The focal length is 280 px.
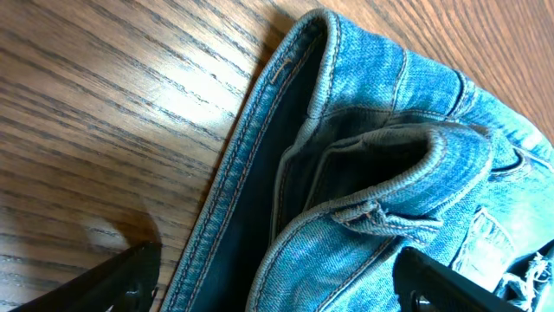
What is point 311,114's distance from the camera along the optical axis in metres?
0.09

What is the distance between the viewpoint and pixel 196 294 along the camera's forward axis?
0.349 ft

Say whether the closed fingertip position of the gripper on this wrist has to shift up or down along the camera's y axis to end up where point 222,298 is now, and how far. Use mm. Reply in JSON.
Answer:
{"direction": "down", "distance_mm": 22}

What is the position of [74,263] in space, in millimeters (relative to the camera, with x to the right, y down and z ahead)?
(-63, 33, 86)

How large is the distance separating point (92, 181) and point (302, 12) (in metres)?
0.09

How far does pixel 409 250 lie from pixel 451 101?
0.213 feet

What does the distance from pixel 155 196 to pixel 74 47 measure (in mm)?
47

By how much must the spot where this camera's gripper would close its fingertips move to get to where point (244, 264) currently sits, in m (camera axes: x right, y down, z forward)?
(-0.012, 0.009, 0.015)

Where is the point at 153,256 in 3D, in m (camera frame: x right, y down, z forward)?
(-0.041, 0.033, 0.093)

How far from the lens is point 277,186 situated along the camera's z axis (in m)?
0.10

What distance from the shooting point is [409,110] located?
0.344 ft

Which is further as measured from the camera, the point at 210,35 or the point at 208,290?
the point at 208,290

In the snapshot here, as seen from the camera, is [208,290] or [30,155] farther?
[208,290]

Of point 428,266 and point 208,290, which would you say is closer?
point 428,266

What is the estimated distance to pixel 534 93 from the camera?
0.616 ft

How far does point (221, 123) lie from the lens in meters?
0.10

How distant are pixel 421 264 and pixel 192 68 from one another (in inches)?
3.48

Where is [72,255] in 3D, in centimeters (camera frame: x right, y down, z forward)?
(-6.3, 3.0, 8.5)

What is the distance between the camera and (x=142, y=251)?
0.09 meters

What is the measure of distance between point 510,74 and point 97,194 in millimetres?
221

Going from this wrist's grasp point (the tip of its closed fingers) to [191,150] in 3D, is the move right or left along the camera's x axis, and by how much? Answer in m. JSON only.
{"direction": "left", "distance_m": 0.028}

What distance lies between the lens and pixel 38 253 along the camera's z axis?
0.08m

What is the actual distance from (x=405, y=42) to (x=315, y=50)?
57 millimetres

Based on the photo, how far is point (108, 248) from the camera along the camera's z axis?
0.294ft

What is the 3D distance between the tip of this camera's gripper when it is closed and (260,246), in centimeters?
1.7
